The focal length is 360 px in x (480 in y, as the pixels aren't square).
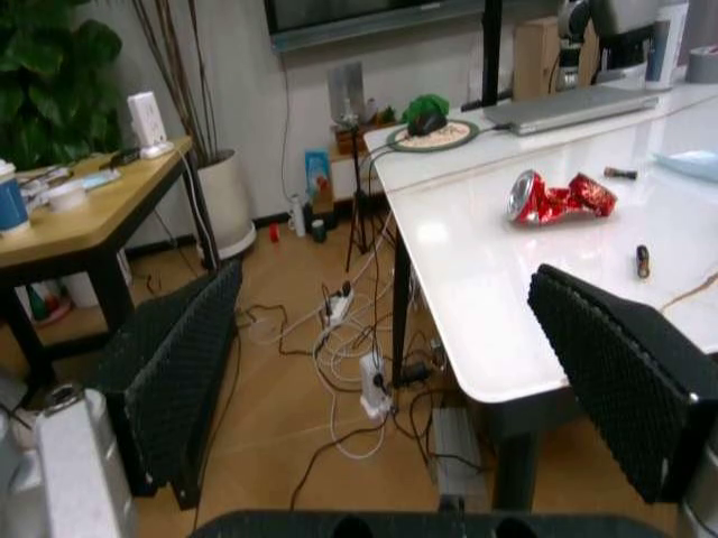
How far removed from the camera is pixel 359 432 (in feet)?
4.24

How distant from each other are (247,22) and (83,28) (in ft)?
2.94

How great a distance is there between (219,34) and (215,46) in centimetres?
6.2

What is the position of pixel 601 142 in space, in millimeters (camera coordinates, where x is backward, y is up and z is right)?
(-645, 169, 440)

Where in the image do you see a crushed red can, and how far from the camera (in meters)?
(557,198), 0.463 meters

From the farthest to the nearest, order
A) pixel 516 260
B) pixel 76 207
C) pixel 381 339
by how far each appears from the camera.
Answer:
pixel 381 339
pixel 76 207
pixel 516 260

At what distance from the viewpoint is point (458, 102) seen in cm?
259.8

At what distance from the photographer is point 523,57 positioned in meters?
2.12

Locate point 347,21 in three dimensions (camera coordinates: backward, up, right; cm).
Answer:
(-225.8, 115.4, -5.6)

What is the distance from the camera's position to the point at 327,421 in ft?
4.42

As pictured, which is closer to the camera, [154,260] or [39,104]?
[39,104]

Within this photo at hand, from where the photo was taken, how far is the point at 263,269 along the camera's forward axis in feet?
7.48

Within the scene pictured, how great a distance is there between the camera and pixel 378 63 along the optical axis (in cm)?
246.8

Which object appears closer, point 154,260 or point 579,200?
point 579,200

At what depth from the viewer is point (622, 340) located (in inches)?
3.19

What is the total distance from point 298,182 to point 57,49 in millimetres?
1422

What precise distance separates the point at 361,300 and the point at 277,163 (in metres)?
1.18

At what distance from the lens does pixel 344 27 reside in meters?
2.26
